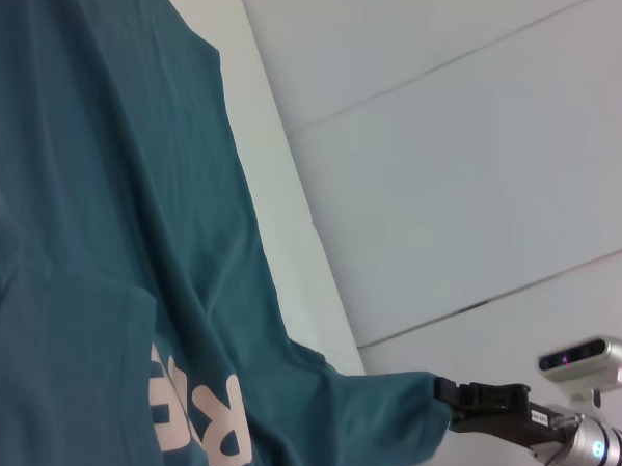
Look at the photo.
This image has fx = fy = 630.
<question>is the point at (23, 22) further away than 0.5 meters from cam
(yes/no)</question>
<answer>no</answer>
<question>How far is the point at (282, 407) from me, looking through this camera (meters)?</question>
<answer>~0.464 meters</answer>
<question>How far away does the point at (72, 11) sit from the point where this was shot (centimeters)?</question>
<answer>~39.6 centimeters</answer>
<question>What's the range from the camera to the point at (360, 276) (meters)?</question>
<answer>~0.983 meters</answer>
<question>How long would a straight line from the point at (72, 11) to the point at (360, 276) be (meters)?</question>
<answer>~0.662 meters</answer>
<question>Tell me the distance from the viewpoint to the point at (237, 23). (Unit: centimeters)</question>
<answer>~103.6 centimeters</answer>
